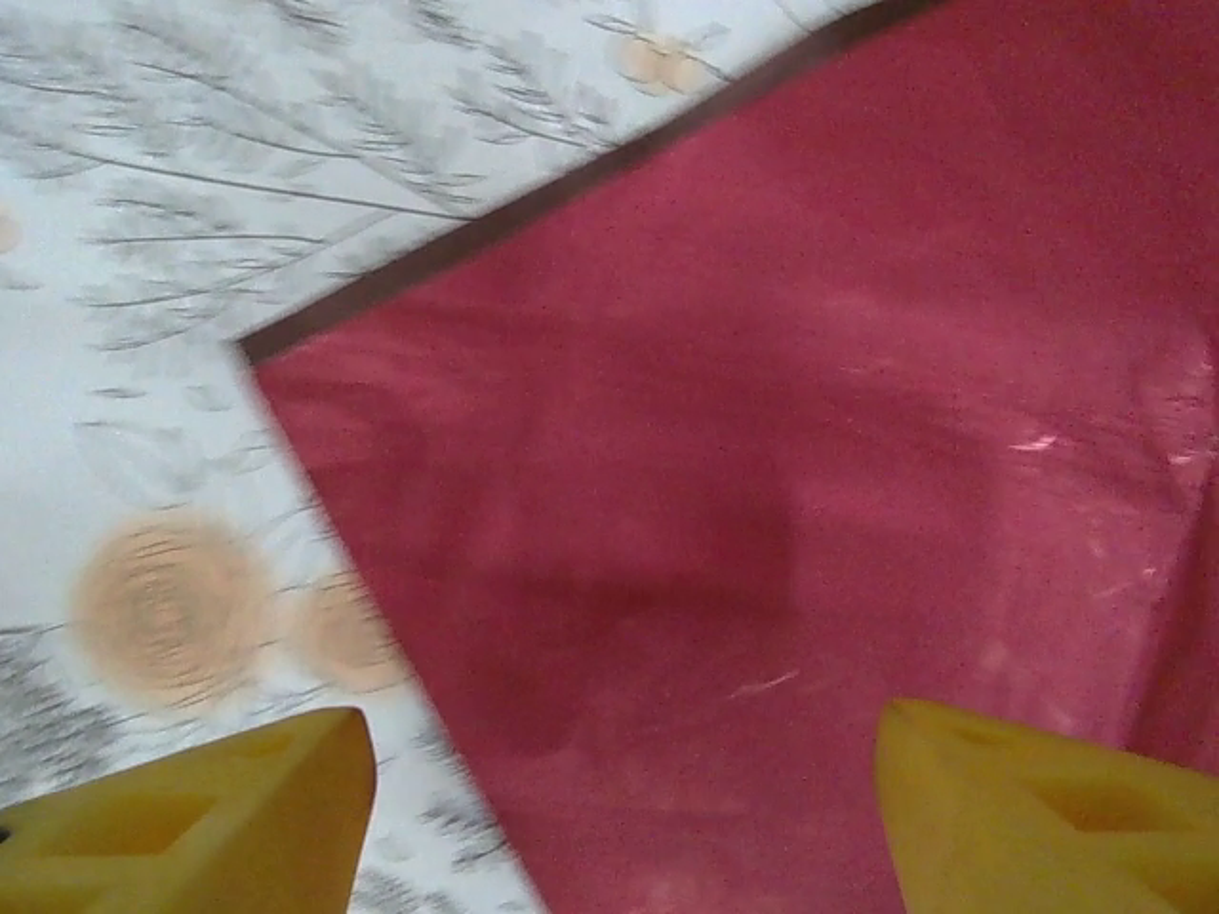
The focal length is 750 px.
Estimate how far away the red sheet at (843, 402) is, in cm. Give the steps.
Physical size ≈ 14.1 cm
Endpoints: (703, 129), (1002, 712)
Size in pixels = sqrt((1002 - 703)^2 + (712 - 129)^2) = 655 px
Depth = focal length * physical size / size in pixels = 750 * 14.1 / 655 = 16.1 cm
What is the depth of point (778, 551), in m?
0.158
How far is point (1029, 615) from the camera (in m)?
0.160
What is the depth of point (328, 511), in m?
0.157
